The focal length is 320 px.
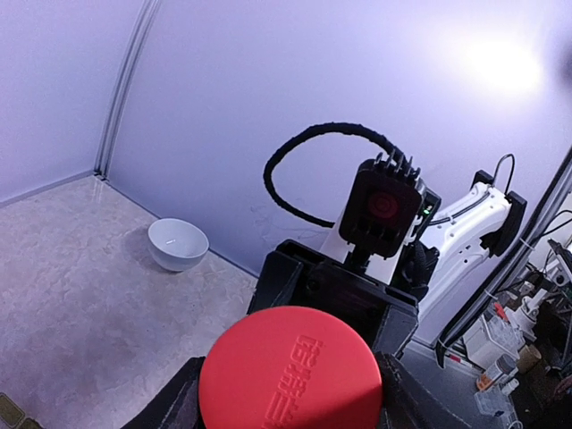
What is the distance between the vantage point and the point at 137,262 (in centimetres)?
54.4

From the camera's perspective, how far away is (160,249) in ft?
1.666

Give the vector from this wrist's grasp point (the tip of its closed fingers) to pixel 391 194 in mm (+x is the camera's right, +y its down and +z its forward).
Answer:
(48, -61, 50)

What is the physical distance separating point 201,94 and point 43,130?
0.367 metres

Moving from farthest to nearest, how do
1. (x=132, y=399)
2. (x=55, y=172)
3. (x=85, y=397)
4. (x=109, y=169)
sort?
(x=109, y=169) → (x=55, y=172) → (x=132, y=399) → (x=85, y=397)

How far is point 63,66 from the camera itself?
0.480 metres

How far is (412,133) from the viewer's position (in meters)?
0.578

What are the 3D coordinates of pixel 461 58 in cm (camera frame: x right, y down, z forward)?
(34.2, -30.7, 50.2)

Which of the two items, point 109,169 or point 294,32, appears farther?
point 109,169

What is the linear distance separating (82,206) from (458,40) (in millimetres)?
854

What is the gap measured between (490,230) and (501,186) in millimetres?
285

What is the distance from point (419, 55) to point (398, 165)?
1.700 feet

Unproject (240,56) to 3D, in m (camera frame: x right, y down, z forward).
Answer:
(-0.098, -0.334, 0.606)

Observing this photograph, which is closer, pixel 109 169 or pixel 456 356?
pixel 456 356

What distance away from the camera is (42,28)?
1.236 ft

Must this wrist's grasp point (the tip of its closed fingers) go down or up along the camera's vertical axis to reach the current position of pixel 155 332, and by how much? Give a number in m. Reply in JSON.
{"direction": "down", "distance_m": 0.131}

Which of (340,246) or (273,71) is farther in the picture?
(273,71)

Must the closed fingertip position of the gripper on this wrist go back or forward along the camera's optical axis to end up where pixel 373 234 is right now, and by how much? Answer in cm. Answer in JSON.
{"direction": "forward", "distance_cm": 6.5}

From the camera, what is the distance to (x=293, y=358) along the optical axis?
7.7 centimetres

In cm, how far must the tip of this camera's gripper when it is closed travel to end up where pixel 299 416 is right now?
2.6

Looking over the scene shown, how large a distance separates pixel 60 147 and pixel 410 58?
0.780 m

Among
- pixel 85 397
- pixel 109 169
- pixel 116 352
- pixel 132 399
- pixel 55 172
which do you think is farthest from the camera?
pixel 109 169

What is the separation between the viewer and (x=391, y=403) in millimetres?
71

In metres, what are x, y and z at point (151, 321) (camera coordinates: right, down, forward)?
(-0.215, 0.168, 0.451)

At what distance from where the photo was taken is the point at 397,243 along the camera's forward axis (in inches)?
6.16

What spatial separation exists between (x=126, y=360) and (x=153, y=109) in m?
0.572

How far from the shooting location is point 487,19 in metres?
0.457
